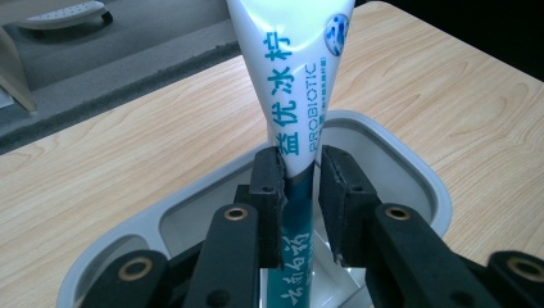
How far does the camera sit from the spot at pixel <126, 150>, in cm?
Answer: 27 centimetres
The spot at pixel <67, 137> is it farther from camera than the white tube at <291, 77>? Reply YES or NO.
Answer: YES
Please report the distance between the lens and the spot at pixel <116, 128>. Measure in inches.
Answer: 11 inches
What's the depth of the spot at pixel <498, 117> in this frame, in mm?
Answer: 293 millimetres
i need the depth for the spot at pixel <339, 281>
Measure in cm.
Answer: 20 centimetres
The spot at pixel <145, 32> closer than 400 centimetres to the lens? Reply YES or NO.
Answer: YES
